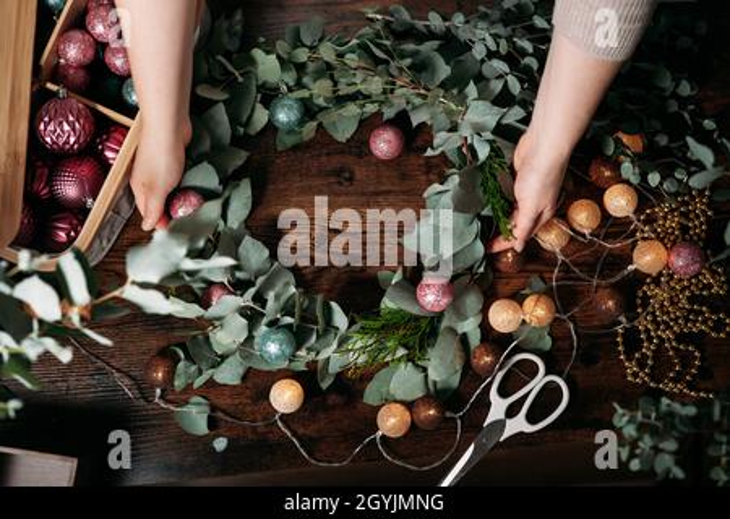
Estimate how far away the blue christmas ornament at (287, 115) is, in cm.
100.9
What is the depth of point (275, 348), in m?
0.92
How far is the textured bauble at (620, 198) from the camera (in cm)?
101.9
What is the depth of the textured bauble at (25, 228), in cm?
90.3
